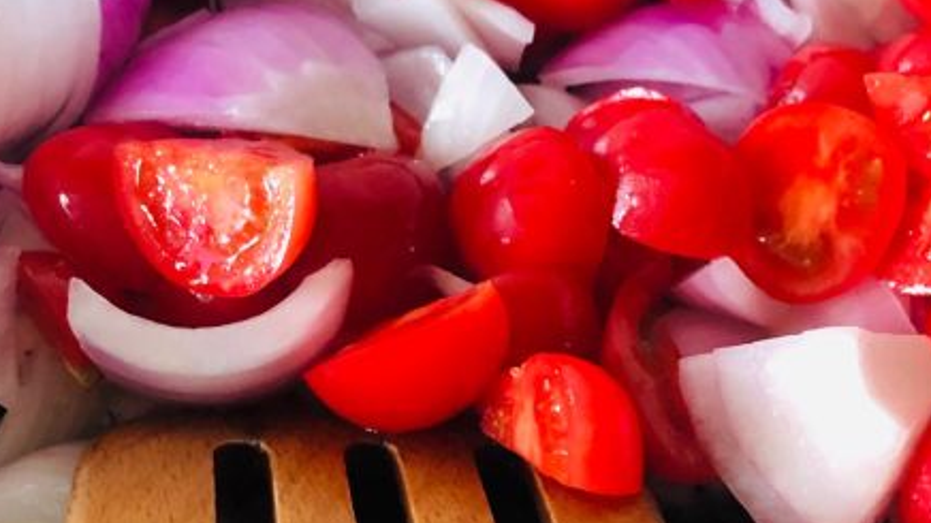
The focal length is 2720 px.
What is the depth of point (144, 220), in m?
0.375
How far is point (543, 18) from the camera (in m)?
0.419
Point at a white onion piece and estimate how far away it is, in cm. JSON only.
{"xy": [28, 28], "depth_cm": 38.2}
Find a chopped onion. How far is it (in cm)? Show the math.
Position in the image: (257, 80)
Endpoints: (120, 75), (385, 84)
Span in the image = √((385 − 120)² + (84 − 75)²) = 265 px
Actual span ≈ 3.8 cm
Depth = focal length × actual span ÷ span in the image = 2720 × 3.8 ÷ 265 = 39.0 cm
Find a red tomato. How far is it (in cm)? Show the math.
Position in the image: (654, 374)
Endpoints: (630, 272), (680, 483)
Span in the image = √((680 − 630)² + (483 − 272)²) = 217 px
Actual span ≈ 3.0 cm
Depth = focal length × actual span ÷ span in the image = 2720 × 3.0 ÷ 217 = 37.6 cm
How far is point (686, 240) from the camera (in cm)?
38.0
